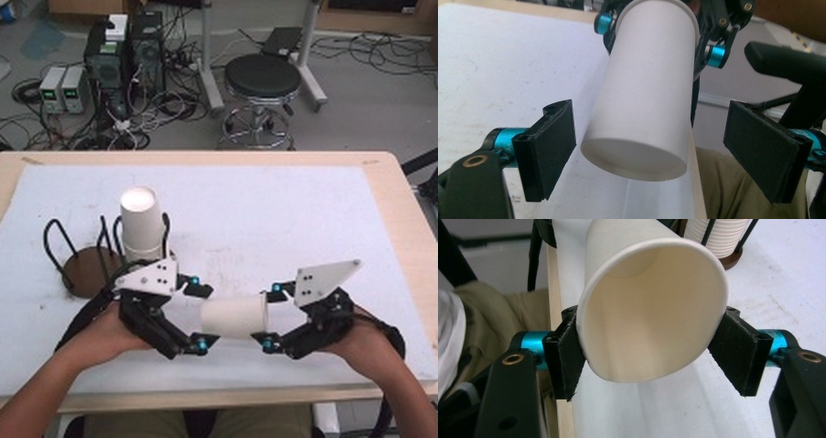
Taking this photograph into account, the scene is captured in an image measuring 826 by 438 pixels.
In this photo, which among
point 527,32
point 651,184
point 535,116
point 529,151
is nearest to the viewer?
point 529,151

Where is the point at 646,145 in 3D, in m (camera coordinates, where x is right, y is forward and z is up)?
(0.006, 0.073, -0.013)

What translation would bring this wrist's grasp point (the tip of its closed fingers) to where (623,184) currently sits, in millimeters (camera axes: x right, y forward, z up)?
(-18, 81, -67)

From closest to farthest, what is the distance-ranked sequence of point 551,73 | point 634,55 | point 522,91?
point 634,55
point 522,91
point 551,73

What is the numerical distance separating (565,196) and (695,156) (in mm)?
147

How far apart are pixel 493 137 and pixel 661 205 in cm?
15.7

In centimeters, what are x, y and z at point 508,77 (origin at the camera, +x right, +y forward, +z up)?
(-17.7, 28.4, 4.7)

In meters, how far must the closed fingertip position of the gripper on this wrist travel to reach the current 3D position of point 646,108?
0.036

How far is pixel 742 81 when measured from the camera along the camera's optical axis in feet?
5.348

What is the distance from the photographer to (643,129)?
0.075 meters

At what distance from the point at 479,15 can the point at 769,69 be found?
555 millimetres

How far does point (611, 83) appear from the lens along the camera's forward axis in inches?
3.49

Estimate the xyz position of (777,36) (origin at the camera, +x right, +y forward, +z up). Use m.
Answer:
(1.848, 2.495, 0.934)

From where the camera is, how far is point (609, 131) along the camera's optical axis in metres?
0.076

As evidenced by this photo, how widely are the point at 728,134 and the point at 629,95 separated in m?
0.059

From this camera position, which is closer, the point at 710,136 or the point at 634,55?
the point at 634,55

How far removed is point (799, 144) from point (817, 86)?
378 mm

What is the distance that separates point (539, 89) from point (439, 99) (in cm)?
11.3

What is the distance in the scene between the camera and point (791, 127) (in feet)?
1.337

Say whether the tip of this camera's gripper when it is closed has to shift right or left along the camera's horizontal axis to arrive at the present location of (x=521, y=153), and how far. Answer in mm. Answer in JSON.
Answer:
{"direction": "left", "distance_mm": 47}

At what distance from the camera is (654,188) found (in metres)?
0.196

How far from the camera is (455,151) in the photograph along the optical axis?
198 millimetres

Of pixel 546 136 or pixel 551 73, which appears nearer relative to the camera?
pixel 546 136

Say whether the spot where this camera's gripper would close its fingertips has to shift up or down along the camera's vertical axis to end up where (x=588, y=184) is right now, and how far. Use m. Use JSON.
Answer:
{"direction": "down", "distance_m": 0.065}

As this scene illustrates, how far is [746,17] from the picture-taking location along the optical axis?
157 mm

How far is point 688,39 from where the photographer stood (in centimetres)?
13.8

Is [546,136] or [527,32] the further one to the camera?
[527,32]
